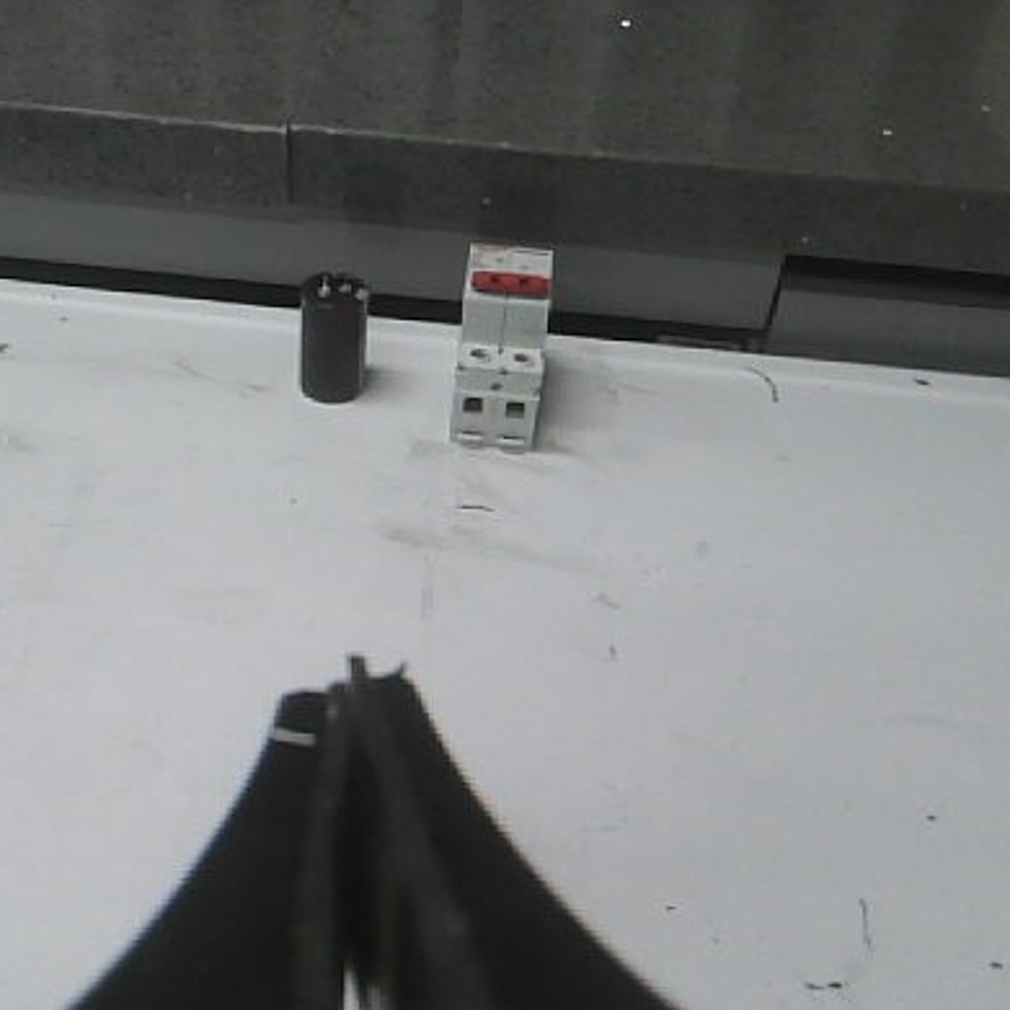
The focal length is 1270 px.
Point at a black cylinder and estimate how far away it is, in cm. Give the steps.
Position in the image: (334, 298)
Edge pixels: (334, 275), (334, 401)
Apparent span = 401 - 275 = 126 px
True span ≈ 5.6 cm
Depth = focal length · true span / apparent span = 1270 · 5.6 / 126 = 56.4 cm
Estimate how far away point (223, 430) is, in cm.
54.5
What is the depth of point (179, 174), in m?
0.582
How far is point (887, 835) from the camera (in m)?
0.391
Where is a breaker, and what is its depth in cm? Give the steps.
Position in the image: (507, 277)
Edge pixels: (492, 446), (512, 245)
Apparent span = √((512 - 492)² + (446 - 245)²) = 202 px
True span ≈ 8.4 cm
Depth = focal length · true span / apparent span = 1270 · 8.4 / 202 = 52.8 cm
